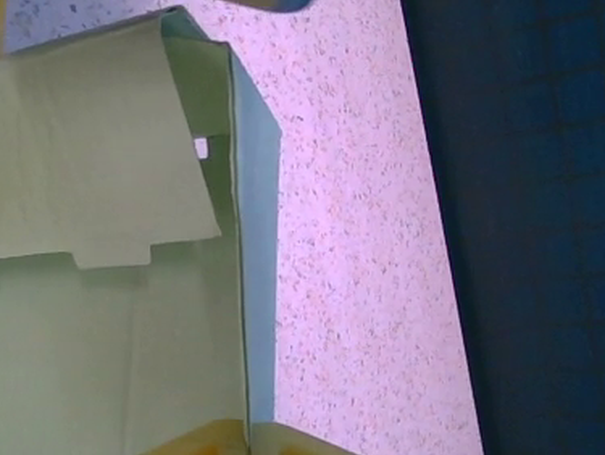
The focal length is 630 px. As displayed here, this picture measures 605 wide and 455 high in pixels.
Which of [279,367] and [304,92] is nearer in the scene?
[279,367]

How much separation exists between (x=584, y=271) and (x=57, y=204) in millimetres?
458

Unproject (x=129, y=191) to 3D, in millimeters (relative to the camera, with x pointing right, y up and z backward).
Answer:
(-31, 7, -112)

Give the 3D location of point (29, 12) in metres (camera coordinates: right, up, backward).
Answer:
(-0.095, 0.075, -0.210)

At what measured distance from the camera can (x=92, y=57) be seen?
0.103 meters

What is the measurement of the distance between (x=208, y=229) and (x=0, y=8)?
7.8 centimetres

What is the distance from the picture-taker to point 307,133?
35.6 cm

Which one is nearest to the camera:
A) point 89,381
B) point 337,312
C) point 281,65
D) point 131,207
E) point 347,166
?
point 131,207

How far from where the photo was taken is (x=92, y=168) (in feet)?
0.366

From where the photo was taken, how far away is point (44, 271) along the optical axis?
148mm

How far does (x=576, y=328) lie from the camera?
0.505 meters

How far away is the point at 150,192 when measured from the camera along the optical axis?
112 millimetres

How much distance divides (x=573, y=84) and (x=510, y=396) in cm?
25.3

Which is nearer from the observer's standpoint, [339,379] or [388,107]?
[339,379]

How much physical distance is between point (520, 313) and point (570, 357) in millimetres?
48

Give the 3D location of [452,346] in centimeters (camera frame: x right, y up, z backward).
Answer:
(11.6, -9.2, -50.6)

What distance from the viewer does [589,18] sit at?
1.499 ft

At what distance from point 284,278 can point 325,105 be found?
0.113m

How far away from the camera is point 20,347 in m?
0.148

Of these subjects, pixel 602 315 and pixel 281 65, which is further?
pixel 602 315

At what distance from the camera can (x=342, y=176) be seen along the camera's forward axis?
1.264 ft

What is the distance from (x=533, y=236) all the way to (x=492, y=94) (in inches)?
4.48

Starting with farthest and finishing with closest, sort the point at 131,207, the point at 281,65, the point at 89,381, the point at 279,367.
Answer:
the point at 281,65 > the point at 279,367 > the point at 89,381 > the point at 131,207
